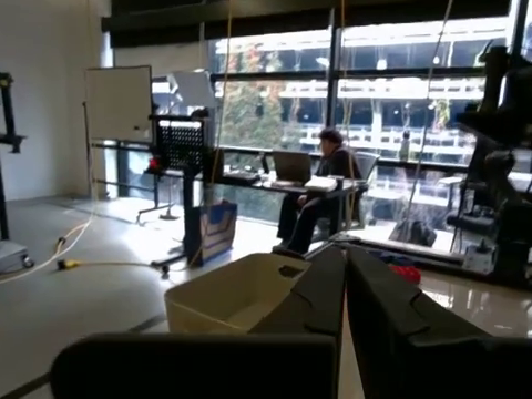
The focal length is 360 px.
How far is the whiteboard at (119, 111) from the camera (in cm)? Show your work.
True size ≈ 75.8 cm
Endpoints: (117, 68), (121, 140)
Size in the image = √((121 − 117)² + (140 − 68)²) = 72 px
Depth = focal length × true size ÷ size in the image = 360 × 75.8 ÷ 72 = 379.0 cm
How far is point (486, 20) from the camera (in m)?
3.132
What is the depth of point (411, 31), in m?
3.298
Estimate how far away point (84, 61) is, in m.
4.735
